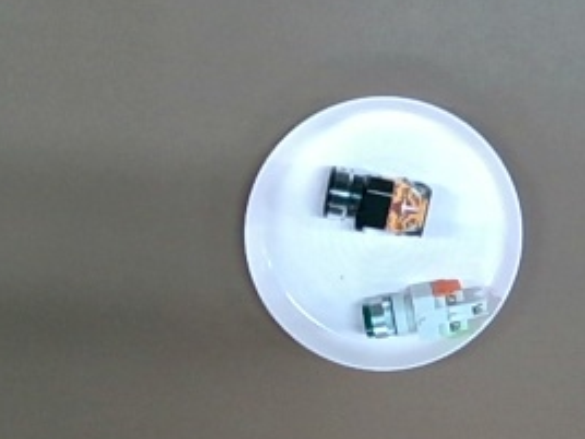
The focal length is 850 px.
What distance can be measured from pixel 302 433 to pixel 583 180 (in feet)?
0.878

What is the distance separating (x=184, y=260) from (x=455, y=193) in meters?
0.189

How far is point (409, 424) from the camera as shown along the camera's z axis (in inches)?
23.51

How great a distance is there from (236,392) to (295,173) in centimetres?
16.1

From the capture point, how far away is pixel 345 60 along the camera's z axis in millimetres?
561

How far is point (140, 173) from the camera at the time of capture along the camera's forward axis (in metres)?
0.585

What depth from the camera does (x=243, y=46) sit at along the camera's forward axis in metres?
0.566

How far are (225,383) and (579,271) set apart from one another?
26.1 cm

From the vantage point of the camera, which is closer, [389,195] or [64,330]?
[389,195]

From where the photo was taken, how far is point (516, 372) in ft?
1.914

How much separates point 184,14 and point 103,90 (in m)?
0.072

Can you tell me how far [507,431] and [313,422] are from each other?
0.463 ft

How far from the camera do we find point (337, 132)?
22.11 inches

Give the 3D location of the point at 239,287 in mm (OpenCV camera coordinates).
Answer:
(-35, 47, 592)

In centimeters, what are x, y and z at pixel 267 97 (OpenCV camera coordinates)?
(-1.4, -7.9, 56.9)

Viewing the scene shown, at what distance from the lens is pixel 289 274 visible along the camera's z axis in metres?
0.581

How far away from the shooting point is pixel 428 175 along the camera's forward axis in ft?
1.841

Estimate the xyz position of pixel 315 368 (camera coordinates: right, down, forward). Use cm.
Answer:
(1.7, 10.5, 59.6)

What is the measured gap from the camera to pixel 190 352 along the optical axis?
0.603 metres
